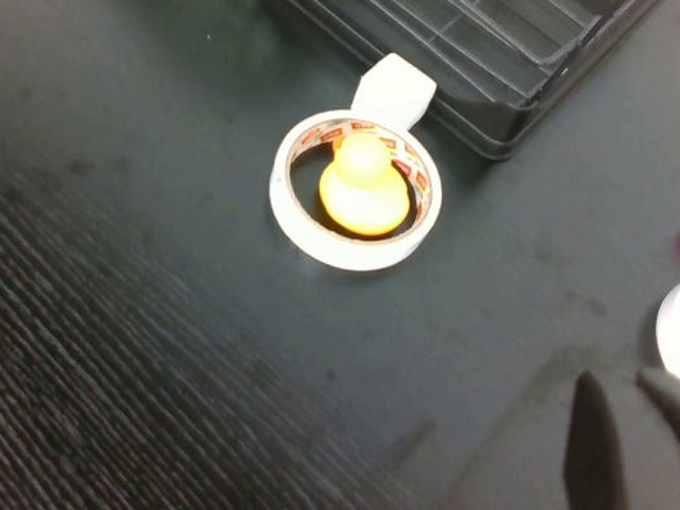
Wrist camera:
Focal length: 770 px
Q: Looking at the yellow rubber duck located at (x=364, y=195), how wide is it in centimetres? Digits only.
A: 4.3
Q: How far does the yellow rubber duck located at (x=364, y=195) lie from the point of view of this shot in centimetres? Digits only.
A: 41.0
